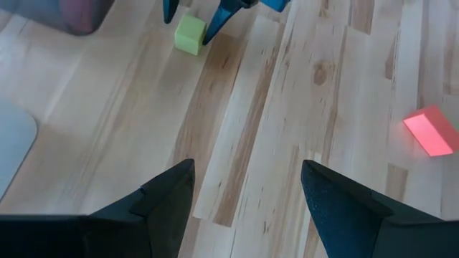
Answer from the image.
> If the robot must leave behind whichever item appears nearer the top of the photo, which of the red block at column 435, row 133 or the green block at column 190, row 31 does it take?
the red block
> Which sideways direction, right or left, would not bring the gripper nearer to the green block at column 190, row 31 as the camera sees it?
right
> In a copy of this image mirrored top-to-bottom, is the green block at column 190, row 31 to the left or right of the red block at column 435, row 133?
left
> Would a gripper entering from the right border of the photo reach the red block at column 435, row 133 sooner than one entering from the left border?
yes
